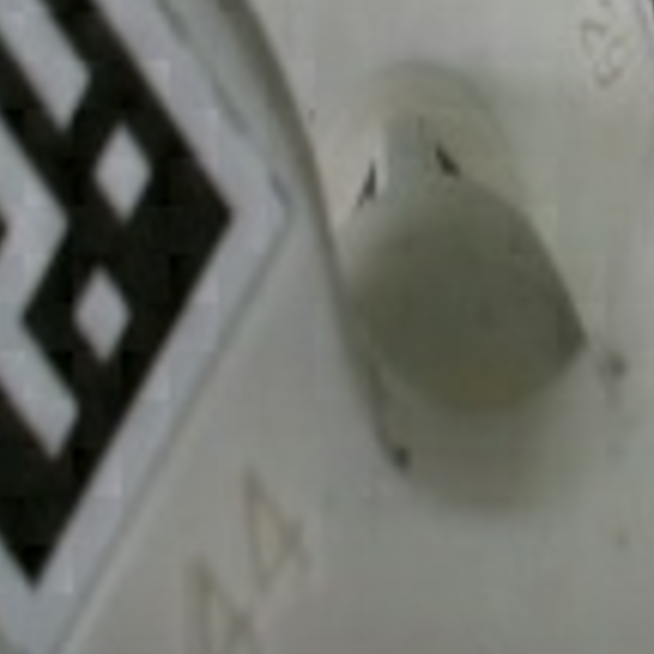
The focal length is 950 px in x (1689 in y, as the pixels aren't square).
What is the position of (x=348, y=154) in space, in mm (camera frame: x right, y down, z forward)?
(4, -17, 163)

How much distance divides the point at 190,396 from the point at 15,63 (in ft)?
0.047

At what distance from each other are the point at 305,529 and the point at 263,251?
0.011 meters

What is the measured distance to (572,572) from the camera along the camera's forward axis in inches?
2.39

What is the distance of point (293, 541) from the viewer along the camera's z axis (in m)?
0.061

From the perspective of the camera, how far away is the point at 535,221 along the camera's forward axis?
176 millimetres

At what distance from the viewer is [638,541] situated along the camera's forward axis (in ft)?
0.197

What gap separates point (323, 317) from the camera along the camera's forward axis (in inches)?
2.27

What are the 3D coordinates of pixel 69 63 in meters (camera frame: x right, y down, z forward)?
(-0.014, -0.008, 0.054)

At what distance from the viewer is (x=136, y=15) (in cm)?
5.3

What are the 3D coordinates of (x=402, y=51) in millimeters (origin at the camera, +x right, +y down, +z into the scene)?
(14, -28, 171)

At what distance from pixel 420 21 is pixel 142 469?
120mm

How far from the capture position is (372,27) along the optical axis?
17.1cm

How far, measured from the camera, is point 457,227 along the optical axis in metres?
0.107

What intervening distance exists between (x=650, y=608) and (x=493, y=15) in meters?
0.117

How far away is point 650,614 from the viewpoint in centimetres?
6.1

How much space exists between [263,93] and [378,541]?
0.057 ft
